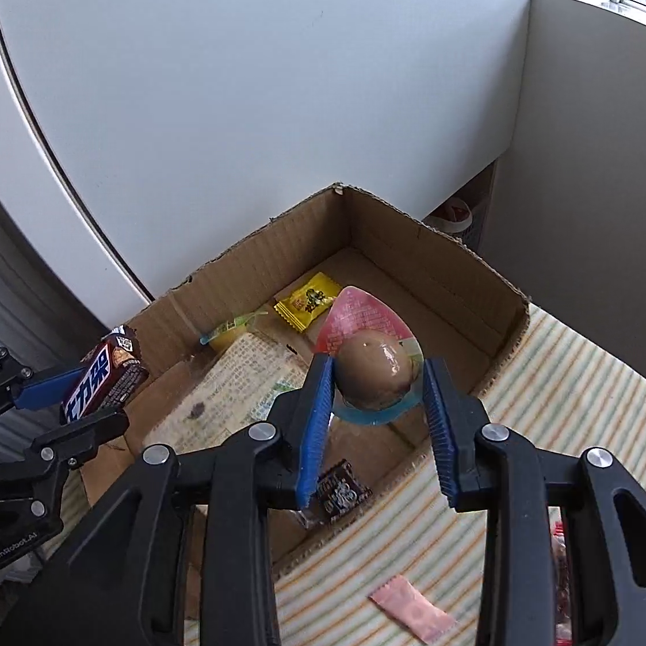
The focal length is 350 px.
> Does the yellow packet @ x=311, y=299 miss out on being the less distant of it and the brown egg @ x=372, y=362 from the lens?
yes
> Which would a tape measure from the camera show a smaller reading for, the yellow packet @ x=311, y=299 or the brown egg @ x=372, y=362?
the brown egg
